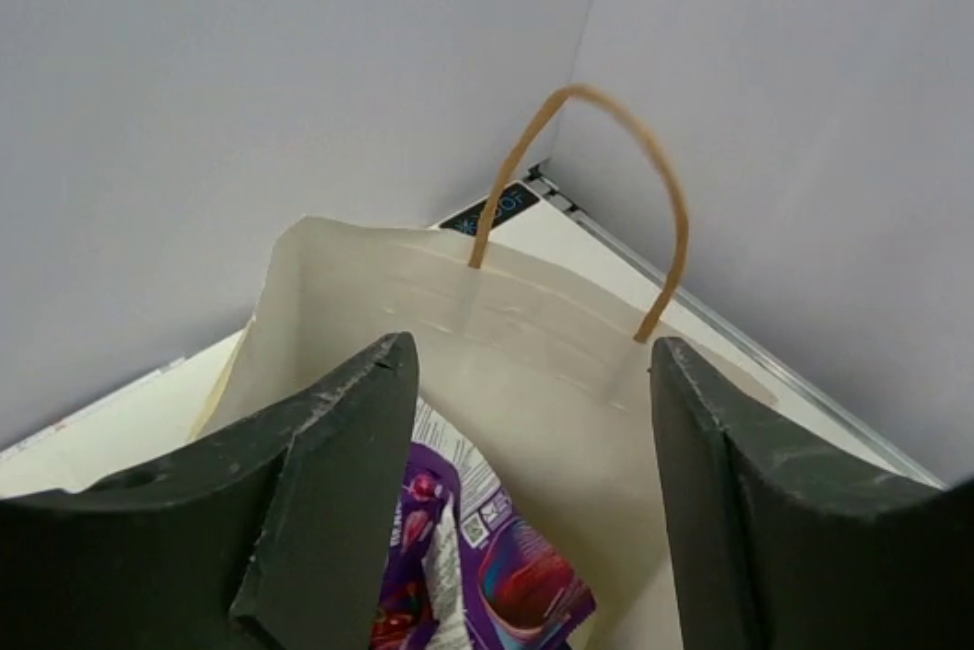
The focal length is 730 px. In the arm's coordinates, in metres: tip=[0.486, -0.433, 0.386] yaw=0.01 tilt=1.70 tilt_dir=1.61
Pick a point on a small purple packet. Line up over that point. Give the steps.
Small purple packet: pixel (483, 599)
Going straight down, the gripper lands at: (444, 632)
Error right in the image ≈ 0.014 m
Error up in the image ≈ 0.016 m
Image right, in the arm's axes = (cos(yaw), sin(yaw)) = (cos(0.01), sin(0.01)) = (1.000, 0.010)
Image up, in the arm's axes = (-sin(yaw), cos(yaw)) = (-0.010, 1.000)
Move = error right · image right + error up · image up = 0.014 · (1.000, 0.010) + 0.016 · (-0.010, 1.000) = (0.014, 0.016) m
Target = tip + move = (0.486, -0.433) + (0.014, 0.016) = (0.500, -0.417) m
Distance to move = √(0.014² + 0.016²) = 0.021 m
Lined up to begin with (within 0.02 m)? 0.021 ≥ 0.02, so no
